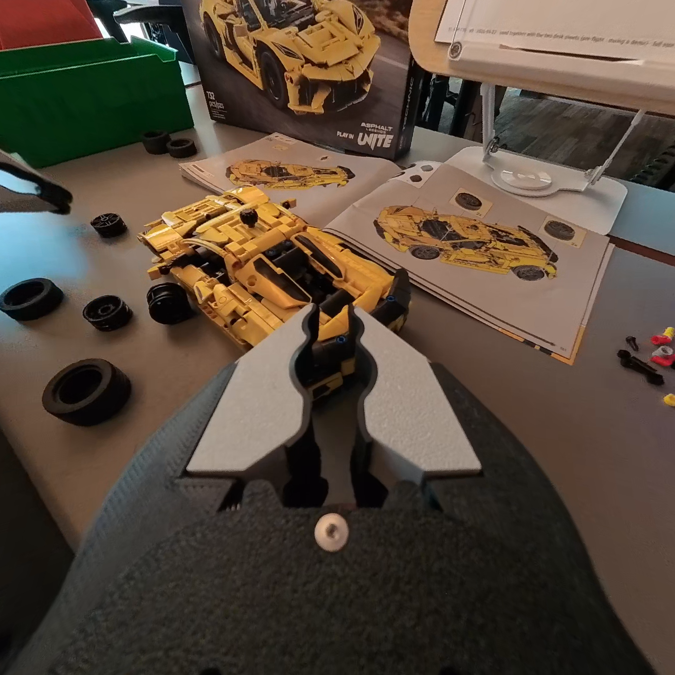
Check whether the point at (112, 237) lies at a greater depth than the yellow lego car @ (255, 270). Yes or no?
Yes.
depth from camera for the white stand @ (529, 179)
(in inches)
14.9 inches.
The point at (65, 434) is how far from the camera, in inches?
7.6 inches.
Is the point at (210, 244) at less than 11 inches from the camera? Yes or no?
Yes.
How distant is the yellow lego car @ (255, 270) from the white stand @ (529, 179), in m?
0.399 metres.
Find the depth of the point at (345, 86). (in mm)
399 millimetres.
